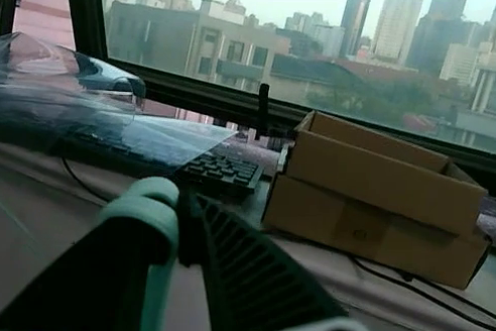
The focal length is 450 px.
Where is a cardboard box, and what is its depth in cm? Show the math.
Position in the image: (317, 214)
Opposite edges: (267, 202), (482, 262)
Apparent size = √((482 − 267)² + (262 − 202)²) = 223 px
True size ≈ 16.8 cm
Depth = focal length × true size ÷ apparent size = 450 × 16.8 ÷ 223 = 33.9 cm
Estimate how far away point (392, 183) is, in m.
0.344
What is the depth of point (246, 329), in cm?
8.2
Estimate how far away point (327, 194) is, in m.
0.358
